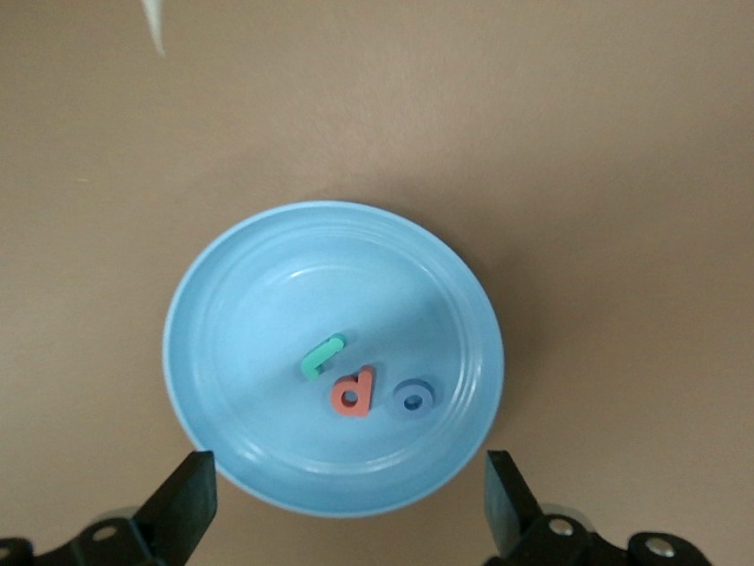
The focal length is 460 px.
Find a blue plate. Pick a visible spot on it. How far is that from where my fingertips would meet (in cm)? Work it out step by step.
Where the fingertips would meet: pixel (352, 460), depth ≈ 16.4 cm
Blue plate: pixel (302, 274), depth ≈ 27.2 cm
Ahead = object depth - fingertip depth = 27.2 - 16.4 = 10.8 cm
Right of the fingertips ≈ -3.6 cm
Down from the fingertips ≈ -7.1 cm
Distance = √(ahead² + right² + down²) = √(10.8² + (-3.6)² + (-7.1)²) = 13.4 cm
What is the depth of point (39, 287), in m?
0.283
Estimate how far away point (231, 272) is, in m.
0.267
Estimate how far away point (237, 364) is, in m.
0.284
